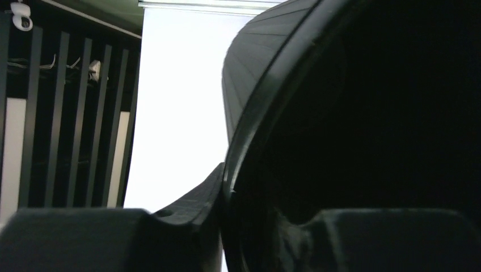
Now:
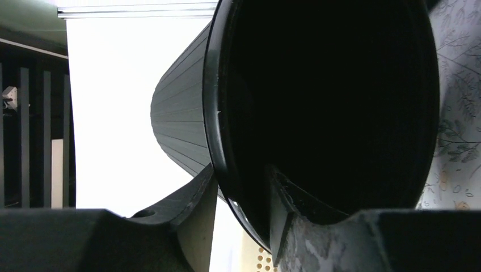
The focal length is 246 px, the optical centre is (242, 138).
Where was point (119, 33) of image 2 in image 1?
[190, 26]
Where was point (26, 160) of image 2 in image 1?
[99, 126]
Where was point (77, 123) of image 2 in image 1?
[140, 107]
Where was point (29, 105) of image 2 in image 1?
[107, 78]
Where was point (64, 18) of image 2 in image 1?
[143, 7]
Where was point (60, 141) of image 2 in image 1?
[127, 114]
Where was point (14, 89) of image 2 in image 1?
[98, 63]
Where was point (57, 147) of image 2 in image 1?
[124, 118]
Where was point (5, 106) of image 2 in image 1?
[89, 78]
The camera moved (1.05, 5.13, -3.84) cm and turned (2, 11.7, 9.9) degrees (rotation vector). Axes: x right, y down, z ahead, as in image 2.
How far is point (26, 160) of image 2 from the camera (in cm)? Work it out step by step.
In image 1: (99, 126)
Lens distortion: small
Without the rotation = (99, 126) rotated by (-2, -11.7, -9.9) degrees = (22, 167)
Parallax in y = 167 − 160 = 7 px, too small to triangulate
Depth by eye ≈ 182.9 cm
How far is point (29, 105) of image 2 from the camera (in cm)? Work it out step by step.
In image 1: (107, 78)
Lens distortion: small
Without the rotation = (107, 78) rotated by (-2, -11.7, -9.9) degrees = (24, 111)
Parallax in y = 111 − 105 = 6 px, too small to triangulate
Depth by eye ≈ 180.2 cm
